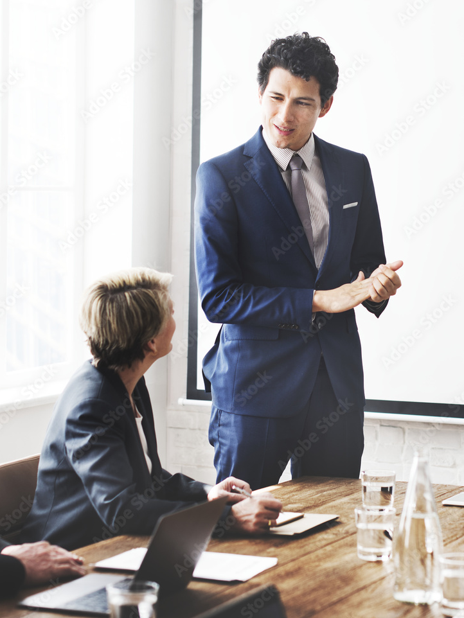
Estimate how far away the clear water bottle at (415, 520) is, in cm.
291.4
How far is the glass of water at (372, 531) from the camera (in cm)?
311.4
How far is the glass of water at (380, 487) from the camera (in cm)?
335.1
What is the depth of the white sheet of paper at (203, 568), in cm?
305.1
